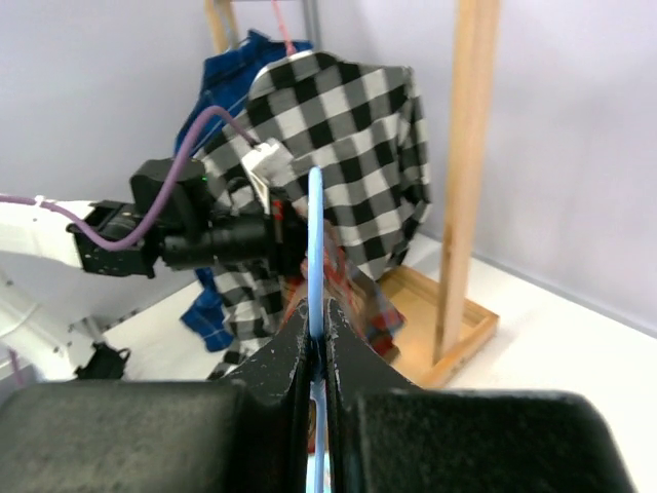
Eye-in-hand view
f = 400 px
What's the camera's distance to point [624, 457]? Roughly is fine. Tell me briefly. Point [624, 457] is at a depth of 540 mm.
Is it more than 600 mm from the camera to point [530, 180]? yes
Point [205, 286] is how far from the camera? Roughly is fine. Answer in a sentence. From where the picture was taken, point [205, 286] is about 802 mm away.
Which sits further from the lens, point [180, 416] or point [301, 137]? Answer in a sentence. Out of point [301, 137] and point [180, 416], the one further from the camera is point [301, 137].
Quick one: depth of point [88, 72]? Roughly is fine. Tell me briefly. The picture puts point [88, 72] at a depth of 714 mm.
Compute the depth of point [603, 189] in camera coordinates. Roughly is fine. Answer in a sentence. Relative to the camera, point [603, 189] sits at a depth of 667 mm.
Tell me how far it is between point [603, 189] and point [301, 137]. Roughly is fine. Answer in a sentence. A straight line from point [603, 189] to point [301, 137] would be 511 mm long.
